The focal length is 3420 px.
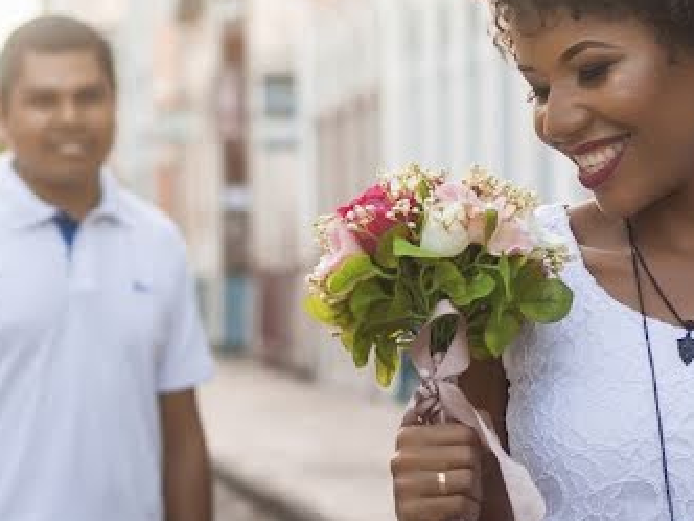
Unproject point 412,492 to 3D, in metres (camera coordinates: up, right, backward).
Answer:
(-0.22, 0.06, -3.29)

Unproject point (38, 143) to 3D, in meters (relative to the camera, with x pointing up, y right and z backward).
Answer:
(0.20, -0.52, -5.81)

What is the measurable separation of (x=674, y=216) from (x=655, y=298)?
102mm

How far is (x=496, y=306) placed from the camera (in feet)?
10.6

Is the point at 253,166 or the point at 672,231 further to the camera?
the point at 253,166

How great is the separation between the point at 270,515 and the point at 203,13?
98.4ft

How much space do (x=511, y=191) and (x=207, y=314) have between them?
45469 mm

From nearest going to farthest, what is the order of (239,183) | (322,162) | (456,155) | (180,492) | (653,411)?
1. (653,411)
2. (180,492)
3. (456,155)
4. (322,162)
5. (239,183)

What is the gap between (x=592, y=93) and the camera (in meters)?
3.25

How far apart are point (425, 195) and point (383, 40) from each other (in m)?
29.5

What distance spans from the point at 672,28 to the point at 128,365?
2642mm

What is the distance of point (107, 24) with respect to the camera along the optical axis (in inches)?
2987

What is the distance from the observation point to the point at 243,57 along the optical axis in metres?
45.7

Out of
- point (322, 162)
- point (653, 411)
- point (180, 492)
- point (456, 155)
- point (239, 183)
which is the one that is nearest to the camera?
point (653, 411)

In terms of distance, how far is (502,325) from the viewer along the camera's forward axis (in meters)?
3.23

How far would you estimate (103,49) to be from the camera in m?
5.87

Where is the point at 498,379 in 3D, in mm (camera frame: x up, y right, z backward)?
(-117, 149, -3380)

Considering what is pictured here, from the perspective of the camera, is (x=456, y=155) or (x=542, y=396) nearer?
(x=542, y=396)

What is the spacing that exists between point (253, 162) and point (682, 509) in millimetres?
40629

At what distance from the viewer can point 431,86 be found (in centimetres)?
3071

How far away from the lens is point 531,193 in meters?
3.39

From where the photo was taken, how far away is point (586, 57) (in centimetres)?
327
